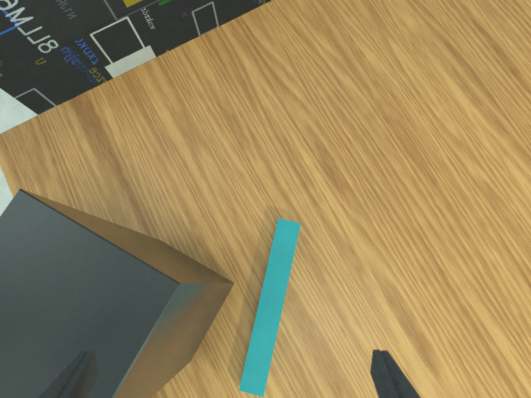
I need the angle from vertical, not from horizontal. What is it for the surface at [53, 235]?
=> 90°
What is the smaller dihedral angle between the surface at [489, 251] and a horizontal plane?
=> 0°
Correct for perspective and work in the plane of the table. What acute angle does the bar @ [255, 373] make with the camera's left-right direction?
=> 77°
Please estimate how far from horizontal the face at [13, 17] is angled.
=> 90°
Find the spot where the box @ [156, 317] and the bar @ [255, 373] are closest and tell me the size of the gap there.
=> 33 millimeters
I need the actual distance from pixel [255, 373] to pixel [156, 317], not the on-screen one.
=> 258 millimeters
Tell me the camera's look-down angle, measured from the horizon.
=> 77°
